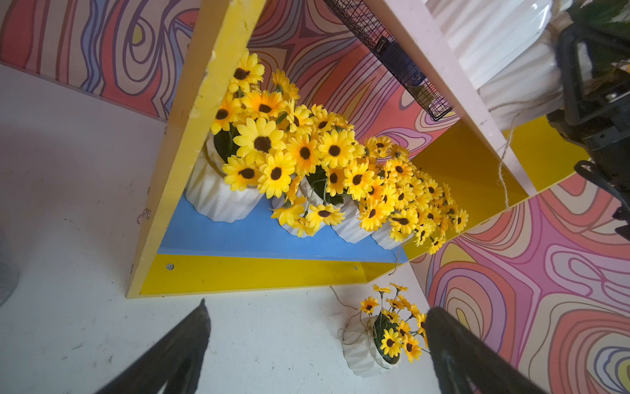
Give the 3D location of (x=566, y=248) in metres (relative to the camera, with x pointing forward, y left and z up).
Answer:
(0.583, -0.665, -0.136)

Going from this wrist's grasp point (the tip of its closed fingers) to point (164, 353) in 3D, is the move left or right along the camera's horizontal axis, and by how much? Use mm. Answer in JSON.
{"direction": "left", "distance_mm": 47}

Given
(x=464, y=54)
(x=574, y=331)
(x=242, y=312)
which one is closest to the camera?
(x=464, y=54)

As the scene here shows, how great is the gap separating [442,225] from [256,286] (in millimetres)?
348

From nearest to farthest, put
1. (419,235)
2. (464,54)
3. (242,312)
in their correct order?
(464,54), (419,235), (242,312)

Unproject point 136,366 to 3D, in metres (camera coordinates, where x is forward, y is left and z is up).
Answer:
(0.063, 0.051, -0.046)

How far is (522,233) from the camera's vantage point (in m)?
0.654

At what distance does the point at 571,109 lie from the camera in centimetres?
20.3

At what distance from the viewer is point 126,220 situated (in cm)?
33.9

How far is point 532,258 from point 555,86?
2.046ft

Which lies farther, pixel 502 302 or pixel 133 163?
pixel 502 302

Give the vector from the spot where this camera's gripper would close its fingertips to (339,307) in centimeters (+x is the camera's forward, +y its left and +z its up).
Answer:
(40.7, -5.4, -19.3)

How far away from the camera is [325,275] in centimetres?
51.7

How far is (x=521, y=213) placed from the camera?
66.5cm

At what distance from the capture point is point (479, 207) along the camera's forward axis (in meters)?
0.432

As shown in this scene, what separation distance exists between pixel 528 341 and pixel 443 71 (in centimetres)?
81.3

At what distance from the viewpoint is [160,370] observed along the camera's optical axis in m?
0.066

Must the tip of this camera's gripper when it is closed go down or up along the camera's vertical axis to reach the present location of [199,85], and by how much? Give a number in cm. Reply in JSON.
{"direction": "up", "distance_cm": 10.3}

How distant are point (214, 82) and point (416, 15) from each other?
0.353ft

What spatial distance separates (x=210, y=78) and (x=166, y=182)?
84mm

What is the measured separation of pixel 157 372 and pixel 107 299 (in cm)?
31.6

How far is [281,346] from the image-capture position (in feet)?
1.239

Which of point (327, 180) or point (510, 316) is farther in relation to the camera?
point (510, 316)

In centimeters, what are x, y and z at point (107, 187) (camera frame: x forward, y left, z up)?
(34.6, 33.0, 0.9)

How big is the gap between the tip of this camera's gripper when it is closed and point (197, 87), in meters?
0.123

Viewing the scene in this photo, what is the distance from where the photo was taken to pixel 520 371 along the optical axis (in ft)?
1.969
